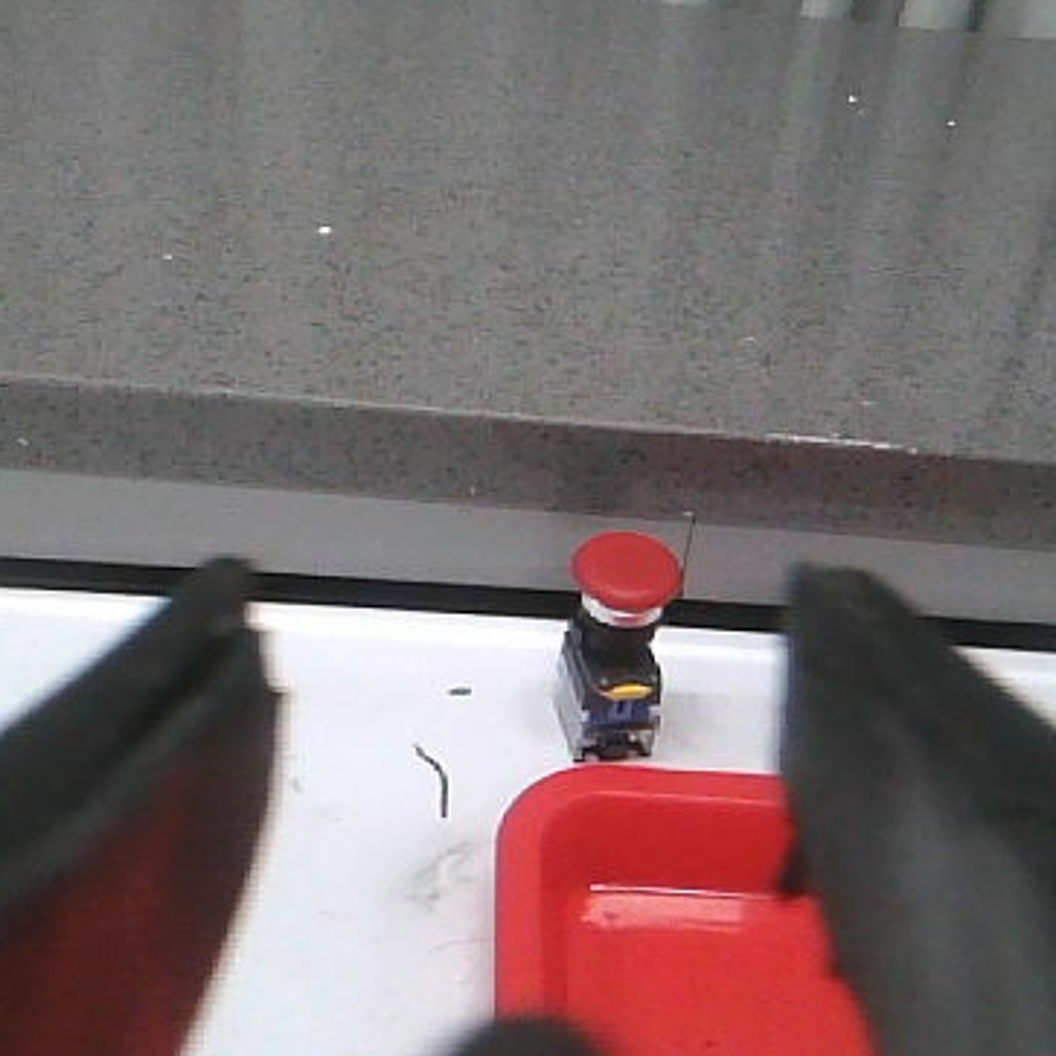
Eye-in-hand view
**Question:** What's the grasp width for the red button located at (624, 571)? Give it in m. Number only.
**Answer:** 0.037

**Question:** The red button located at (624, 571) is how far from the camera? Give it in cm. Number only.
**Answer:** 49.2

